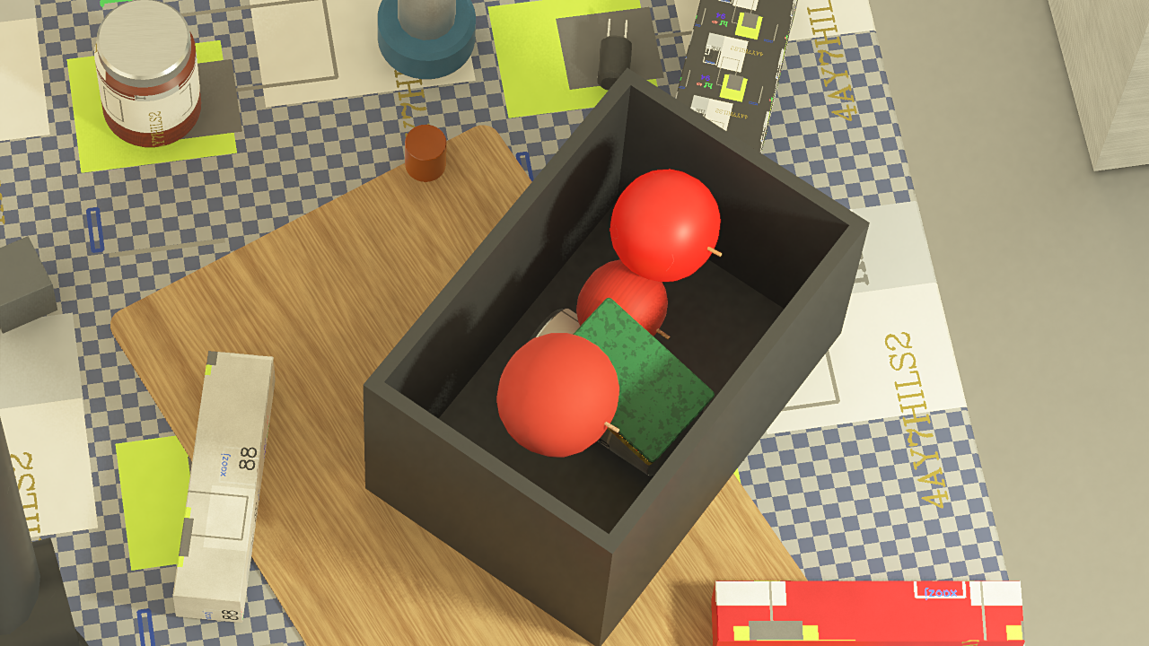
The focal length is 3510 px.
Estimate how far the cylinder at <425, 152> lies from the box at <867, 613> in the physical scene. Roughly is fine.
~0.5 m
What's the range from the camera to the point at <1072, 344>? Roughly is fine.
~3.4 m
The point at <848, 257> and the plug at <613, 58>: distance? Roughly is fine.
~0.3 m
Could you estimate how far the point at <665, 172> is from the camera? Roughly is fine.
~2.4 m
